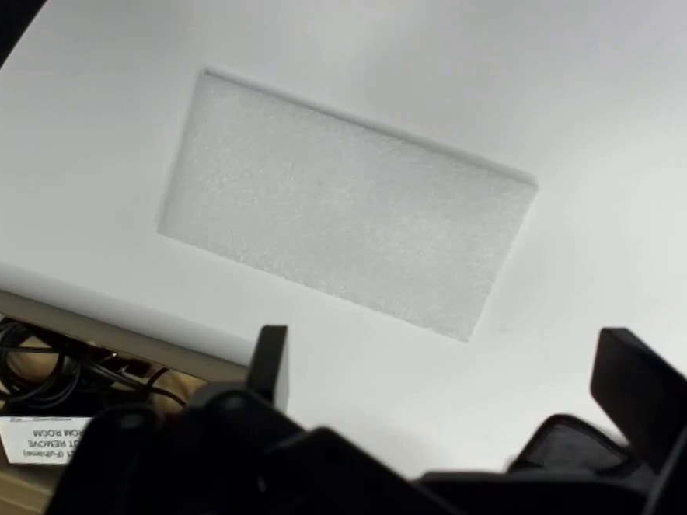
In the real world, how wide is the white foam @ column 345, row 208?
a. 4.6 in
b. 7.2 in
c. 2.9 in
a. 4.6 in
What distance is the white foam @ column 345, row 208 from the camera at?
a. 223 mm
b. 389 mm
b. 389 mm
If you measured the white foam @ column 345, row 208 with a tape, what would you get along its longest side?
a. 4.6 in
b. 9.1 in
b. 9.1 in
